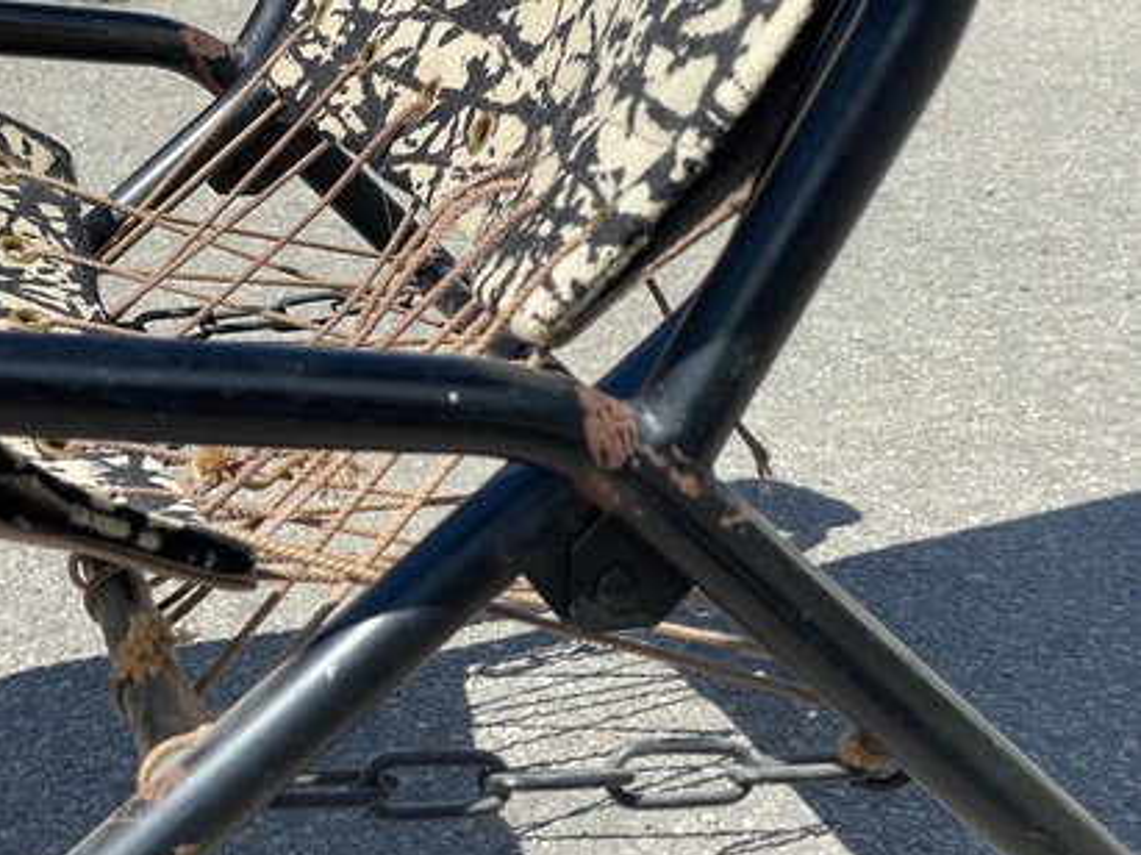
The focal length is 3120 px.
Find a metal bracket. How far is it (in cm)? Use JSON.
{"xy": [609, 578], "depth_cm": 87.8}
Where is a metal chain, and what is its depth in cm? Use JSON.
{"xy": [612, 781], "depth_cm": 106.3}
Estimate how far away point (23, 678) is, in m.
1.447
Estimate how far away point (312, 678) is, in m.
0.855
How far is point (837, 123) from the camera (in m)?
0.861
